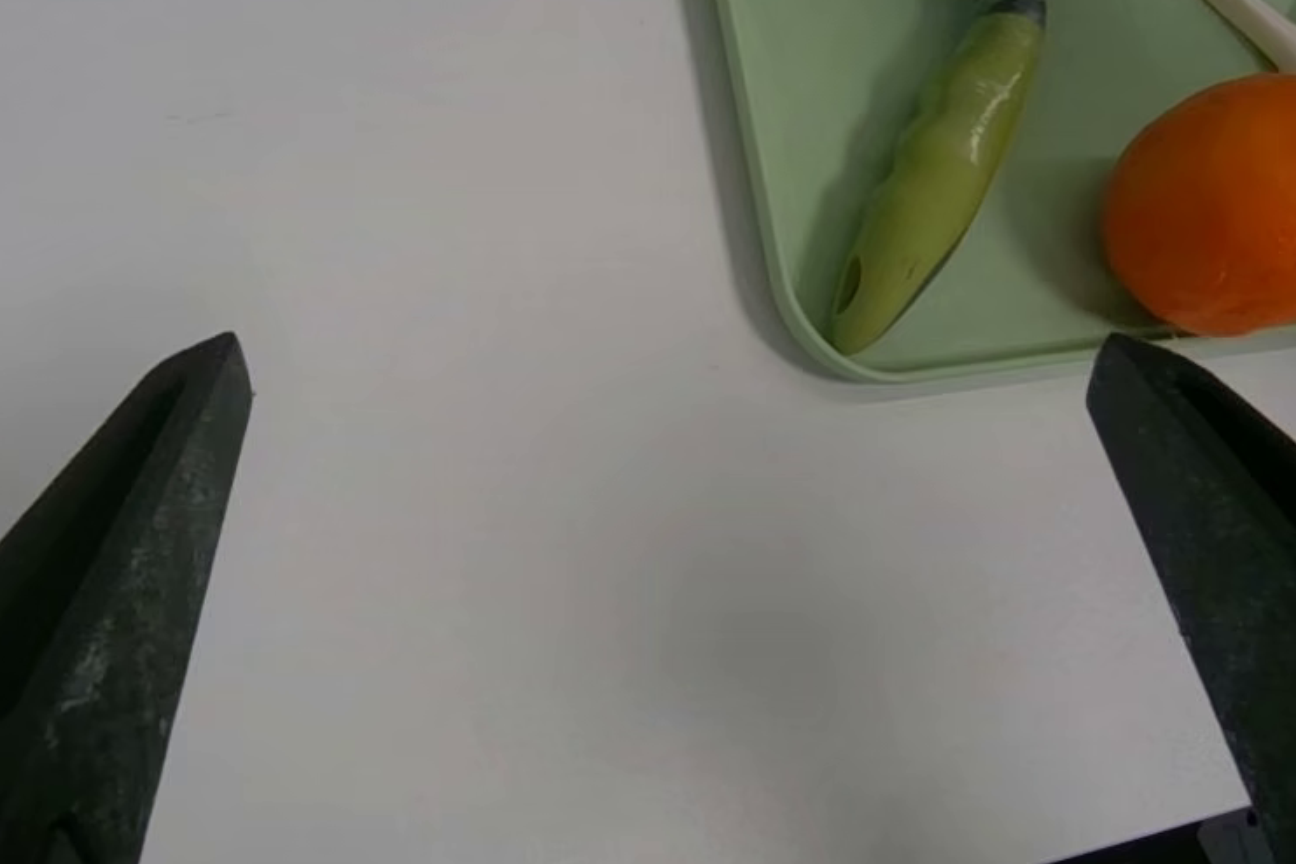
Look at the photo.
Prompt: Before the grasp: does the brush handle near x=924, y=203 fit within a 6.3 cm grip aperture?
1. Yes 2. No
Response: 1. Yes

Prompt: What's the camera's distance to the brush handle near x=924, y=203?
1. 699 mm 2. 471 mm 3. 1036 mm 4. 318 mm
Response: 4. 318 mm

